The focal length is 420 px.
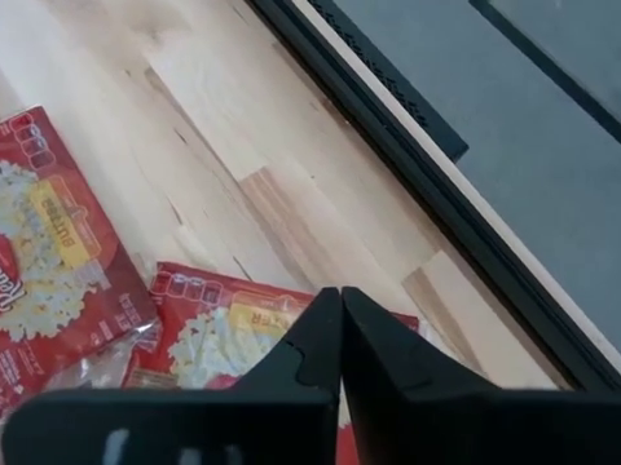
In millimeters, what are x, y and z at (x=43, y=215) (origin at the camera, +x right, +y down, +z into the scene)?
(-159, -10, 242)

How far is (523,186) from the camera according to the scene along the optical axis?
1464 mm

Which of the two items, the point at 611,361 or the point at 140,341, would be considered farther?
the point at 611,361

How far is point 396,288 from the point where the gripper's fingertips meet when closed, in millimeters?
174

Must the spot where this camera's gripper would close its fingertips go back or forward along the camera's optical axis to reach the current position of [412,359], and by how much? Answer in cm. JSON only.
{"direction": "back", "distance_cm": 4.2}

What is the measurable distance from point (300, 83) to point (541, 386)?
26.8 centimetres

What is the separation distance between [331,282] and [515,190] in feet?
4.520

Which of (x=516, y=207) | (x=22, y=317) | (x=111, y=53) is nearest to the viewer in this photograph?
(x=22, y=317)

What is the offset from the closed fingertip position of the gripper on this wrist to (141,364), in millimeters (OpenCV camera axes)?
(-100, 54, 117)

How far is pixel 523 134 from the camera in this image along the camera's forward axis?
154.9 centimetres

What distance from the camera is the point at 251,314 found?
0.247 m

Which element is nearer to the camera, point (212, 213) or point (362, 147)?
point (212, 213)

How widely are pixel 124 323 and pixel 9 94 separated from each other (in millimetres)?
184

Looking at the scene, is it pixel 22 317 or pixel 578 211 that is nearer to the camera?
pixel 22 317

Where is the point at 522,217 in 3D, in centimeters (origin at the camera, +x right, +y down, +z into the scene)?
(70.3, -5.0, 141.7)

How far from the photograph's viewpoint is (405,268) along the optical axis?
28.2 cm

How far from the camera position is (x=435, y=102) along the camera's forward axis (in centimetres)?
154.9

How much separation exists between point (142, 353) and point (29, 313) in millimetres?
63

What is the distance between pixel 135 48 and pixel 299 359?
1.032 feet

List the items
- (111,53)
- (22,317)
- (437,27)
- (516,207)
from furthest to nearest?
(437,27)
(516,207)
(111,53)
(22,317)

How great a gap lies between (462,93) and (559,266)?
0.701 metres

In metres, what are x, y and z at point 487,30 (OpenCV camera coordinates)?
(0.716, -0.823, 1.722)

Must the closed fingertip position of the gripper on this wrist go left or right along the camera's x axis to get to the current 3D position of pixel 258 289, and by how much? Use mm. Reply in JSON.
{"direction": "left", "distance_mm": 38}

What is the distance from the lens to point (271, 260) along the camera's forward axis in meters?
0.268

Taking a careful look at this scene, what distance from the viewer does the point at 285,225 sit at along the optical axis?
0.278 metres

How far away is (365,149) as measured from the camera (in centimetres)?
31.0

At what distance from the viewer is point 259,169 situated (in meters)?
0.289
